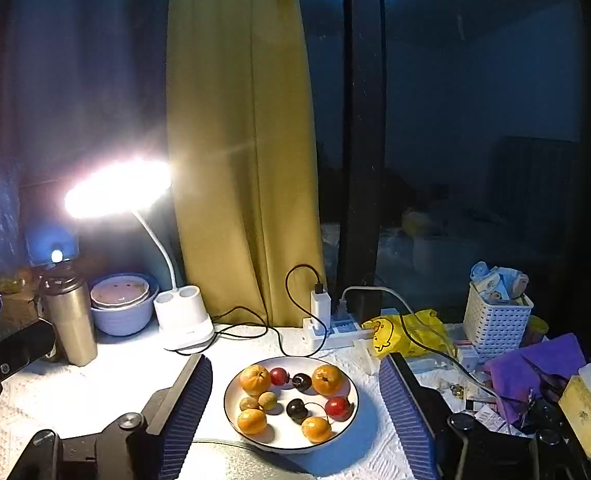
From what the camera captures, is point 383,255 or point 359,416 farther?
point 383,255

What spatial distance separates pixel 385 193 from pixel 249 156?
26.0 centimetres

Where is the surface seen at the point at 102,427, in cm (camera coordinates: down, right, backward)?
(24.8, -26.9, -32.0)

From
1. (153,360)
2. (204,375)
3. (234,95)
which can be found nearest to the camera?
(204,375)

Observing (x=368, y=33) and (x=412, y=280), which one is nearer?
(x=368, y=33)

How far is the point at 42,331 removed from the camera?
0.391 feet

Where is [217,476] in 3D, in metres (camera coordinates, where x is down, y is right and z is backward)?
(0.263, -0.090, -0.276)

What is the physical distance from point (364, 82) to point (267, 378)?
512 mm

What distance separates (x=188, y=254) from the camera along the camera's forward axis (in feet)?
1.858

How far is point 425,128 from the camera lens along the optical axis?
0.547 metres

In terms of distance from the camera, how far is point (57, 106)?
18.59 inches

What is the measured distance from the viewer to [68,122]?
492mm

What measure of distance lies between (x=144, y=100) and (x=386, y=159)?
45.3cm

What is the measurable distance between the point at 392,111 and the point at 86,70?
1.955 ft

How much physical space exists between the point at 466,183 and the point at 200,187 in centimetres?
51.2

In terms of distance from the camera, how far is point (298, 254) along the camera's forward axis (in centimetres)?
54.0

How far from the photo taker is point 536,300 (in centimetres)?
68.3

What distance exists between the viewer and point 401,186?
0.579 metres

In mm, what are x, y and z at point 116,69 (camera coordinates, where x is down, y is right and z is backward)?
(-332, -332, -468)

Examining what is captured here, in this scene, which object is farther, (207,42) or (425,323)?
(425,323)

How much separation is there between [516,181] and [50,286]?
0.925 meters

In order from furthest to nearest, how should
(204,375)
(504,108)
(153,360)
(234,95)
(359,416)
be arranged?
(504,108)
(153,360)
(234,95)
(359,416)
(204,375)

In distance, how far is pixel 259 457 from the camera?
1.013 ft
